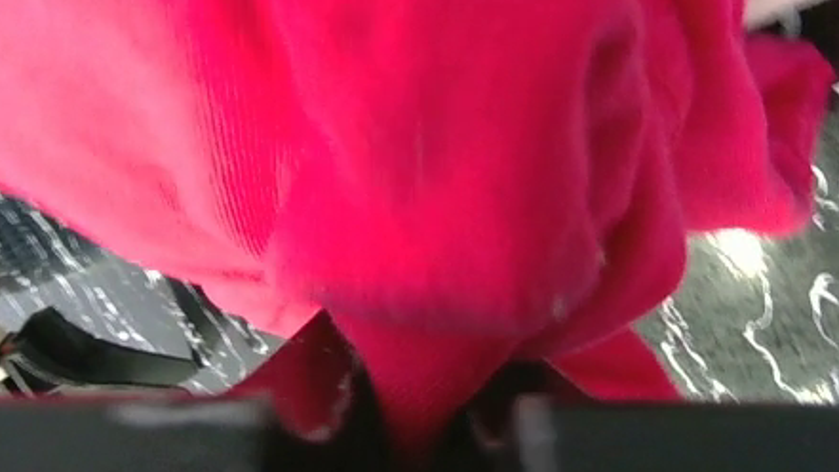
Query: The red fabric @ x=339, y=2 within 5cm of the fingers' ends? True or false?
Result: false
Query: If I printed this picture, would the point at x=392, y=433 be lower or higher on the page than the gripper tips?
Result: lower
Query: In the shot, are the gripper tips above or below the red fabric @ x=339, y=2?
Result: below
